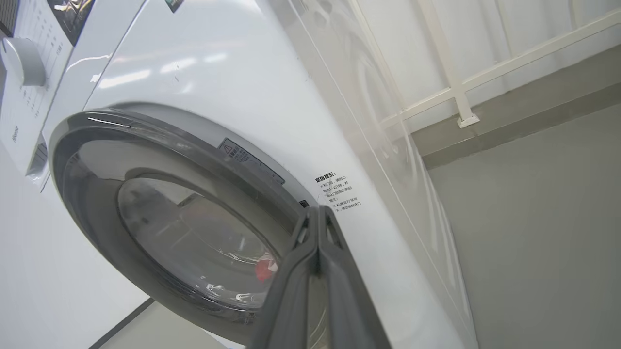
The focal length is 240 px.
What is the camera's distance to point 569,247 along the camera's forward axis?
0.490m

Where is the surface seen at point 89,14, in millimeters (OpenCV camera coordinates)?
(-210, -171, 211)

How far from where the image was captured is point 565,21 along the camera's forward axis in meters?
0.754

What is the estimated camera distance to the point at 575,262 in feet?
1.519

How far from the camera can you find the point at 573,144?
676 millimetres

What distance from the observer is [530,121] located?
2.686 ft

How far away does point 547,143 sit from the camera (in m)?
0.742

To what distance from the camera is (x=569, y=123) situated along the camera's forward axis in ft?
2.437

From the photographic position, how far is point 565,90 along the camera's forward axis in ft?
2.519

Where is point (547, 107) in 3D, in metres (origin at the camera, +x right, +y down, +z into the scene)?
(0.822, -0.301, 0.783)

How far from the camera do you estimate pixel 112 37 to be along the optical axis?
212 mm

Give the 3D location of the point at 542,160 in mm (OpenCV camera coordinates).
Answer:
(719, -105, 708)
